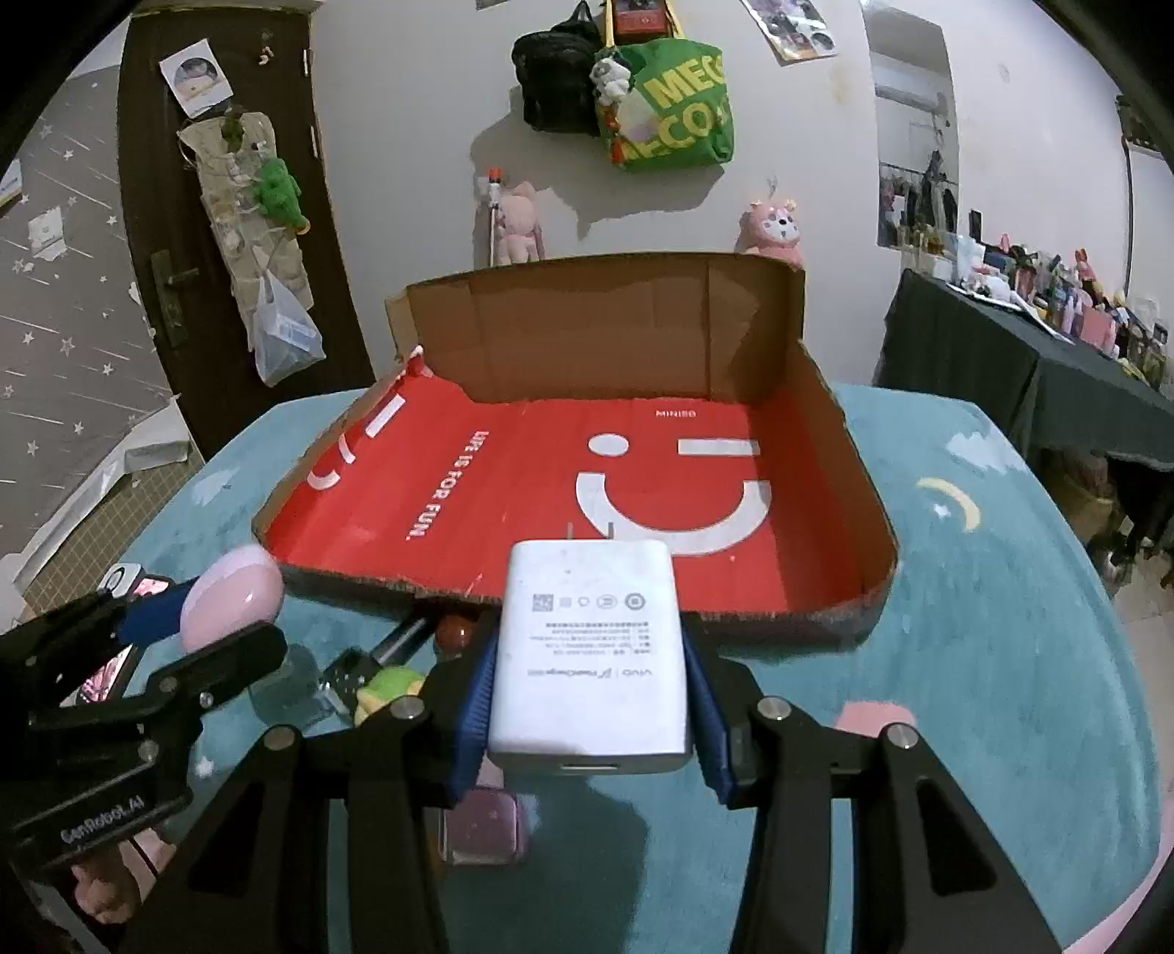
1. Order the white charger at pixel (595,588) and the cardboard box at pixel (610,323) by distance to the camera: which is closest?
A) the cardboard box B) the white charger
B)
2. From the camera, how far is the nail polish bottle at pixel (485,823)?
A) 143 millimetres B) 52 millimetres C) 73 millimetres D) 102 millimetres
A)
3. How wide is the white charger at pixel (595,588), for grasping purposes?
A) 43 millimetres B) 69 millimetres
A)
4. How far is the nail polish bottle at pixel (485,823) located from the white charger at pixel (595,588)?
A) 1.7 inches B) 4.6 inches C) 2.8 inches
B)
